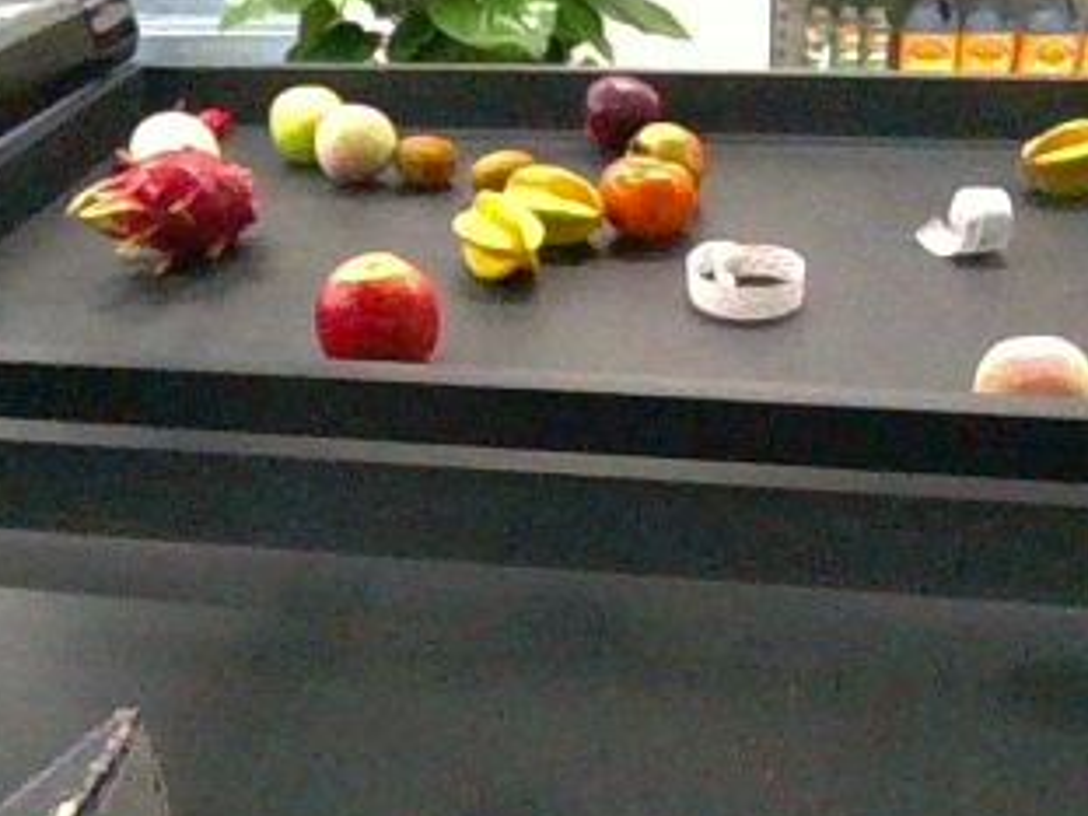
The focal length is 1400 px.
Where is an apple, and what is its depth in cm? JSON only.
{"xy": [372, 302], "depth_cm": 104.7}
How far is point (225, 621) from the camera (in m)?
0.803
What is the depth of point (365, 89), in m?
1.603
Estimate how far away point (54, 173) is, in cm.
139.2
